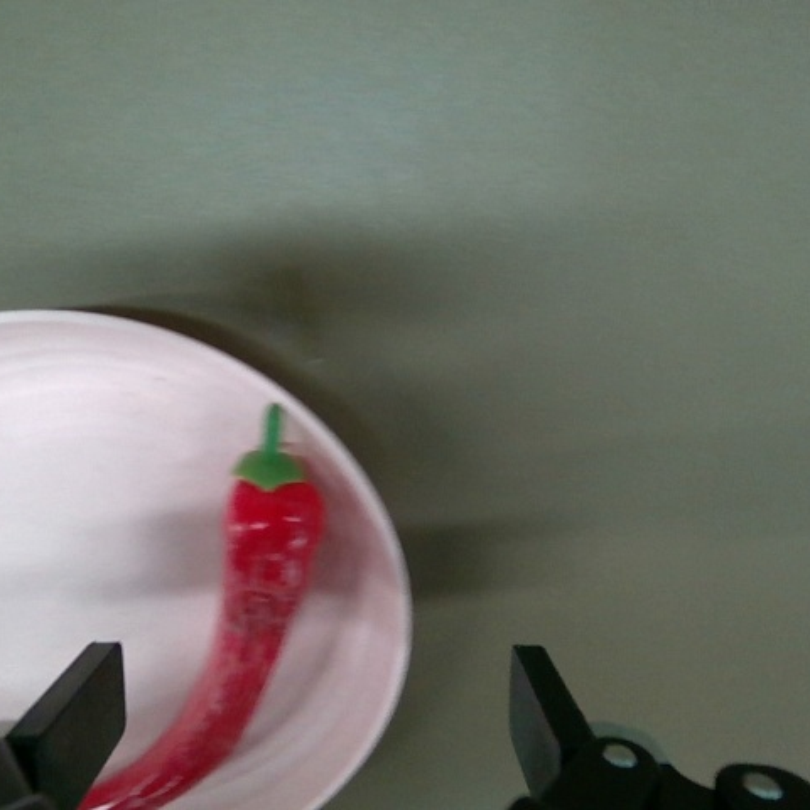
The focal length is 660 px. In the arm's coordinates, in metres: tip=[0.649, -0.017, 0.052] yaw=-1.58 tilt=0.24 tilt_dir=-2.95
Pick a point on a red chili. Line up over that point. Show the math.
Red chili: at (275, 510)
Going straight down, the gripper lands at: (321, 554)
Error right in the image ≈ -0.012 m
Error up in the image ≈ 0.025 m
Image right, in the arm's axes = (cos(yaw), sin(yaw)) = (cos(-1.58), sin(-1.58)) = (-0.009, -1.000)
Image up, in the arm's axes = (-sin(yaw), cos(yaw)) = (1.000, -0.009)
Move = error right × image right + error up × image up = -0.012 × (-0.009, -1.000) + 0.025 × (1.000, -0.009) = (0.025, 0.012) m
Goal = tip + move = (0.649, -0.017) + (0.025, 0.012) = (0.674, -0.005) m
Distance to move = √(0.025² + 0.012²) = 0.028 m
Lined up already (within 0.02 m)? 0.028 ≥ 0.02, so no
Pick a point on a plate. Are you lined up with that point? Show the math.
Plate: at (24, 480)
Going straight down, the gripper lands at: (321, 554)
Error right in the image ≈ -0.091 m
Error up in the image ≈ 0.028 m
Image right, in the arm's axes = (cos(yaw), sin(yaw)) = (cos(-1.58), sin(-1.58)) = (-0.009, -1.000)
Image up, in the arm's axes = (-sin(yaw), cos(yaw)) = (1.000, -0.009)
Move = error right × image right + error up × image up = -0.091 × (-0.009, -1.000) + 0.028 × (1.000, -0.009) = (0.029, 0.091) m
Goal = tip + move = (0.649, -0.017) + (0.029, 0.091) = (0.678, 0.074) m
Distance to move = √(0.029² + 0.091²) = 0.096 m
Lined up (within 0.02 m)? 0.096 ≥ 0.02, so no
